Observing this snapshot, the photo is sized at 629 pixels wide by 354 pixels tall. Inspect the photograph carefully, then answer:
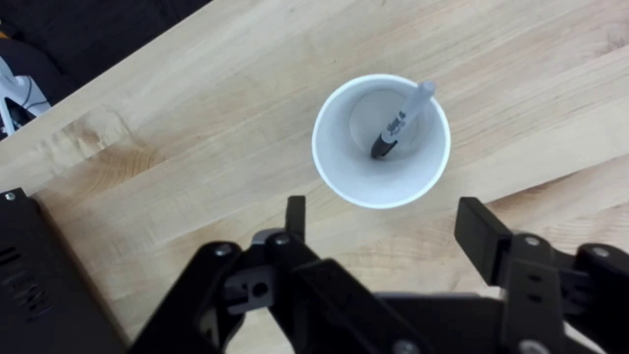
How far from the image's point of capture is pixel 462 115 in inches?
12.42

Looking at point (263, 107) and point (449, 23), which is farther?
point (263, 107)

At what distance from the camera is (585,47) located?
0.284 metres

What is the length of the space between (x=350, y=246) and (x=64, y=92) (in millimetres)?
1382

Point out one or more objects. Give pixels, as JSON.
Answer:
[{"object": "pen", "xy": [401, 119]}]

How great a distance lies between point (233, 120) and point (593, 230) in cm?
34.7

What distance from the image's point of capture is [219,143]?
0.371 meters

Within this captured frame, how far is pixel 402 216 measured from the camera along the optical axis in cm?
35.1

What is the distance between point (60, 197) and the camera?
434 millimetres

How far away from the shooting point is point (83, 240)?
44.5cm

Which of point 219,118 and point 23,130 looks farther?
point 23,130

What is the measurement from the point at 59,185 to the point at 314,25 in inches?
13.89

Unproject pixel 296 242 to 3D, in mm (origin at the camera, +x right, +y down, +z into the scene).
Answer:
(-7, 21, 119)

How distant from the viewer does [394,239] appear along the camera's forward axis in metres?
0.359

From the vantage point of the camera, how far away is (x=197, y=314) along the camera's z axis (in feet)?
0.282

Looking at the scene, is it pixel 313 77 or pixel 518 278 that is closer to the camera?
pixel 518 278

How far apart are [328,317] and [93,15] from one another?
1571 millimetres

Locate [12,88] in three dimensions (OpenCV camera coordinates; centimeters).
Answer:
(-94.7, -28.1, 112.6)
